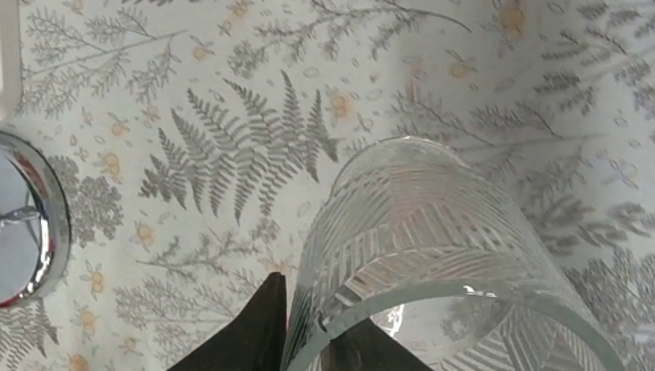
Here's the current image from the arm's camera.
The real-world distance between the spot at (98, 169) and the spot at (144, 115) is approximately 5.9 cm.
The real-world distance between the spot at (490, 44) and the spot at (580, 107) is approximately 6.5 cm.
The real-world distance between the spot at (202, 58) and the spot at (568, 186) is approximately 25.6 cm.
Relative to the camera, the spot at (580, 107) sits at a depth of 34.4 cm.
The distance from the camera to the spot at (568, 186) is 35.0 cm.
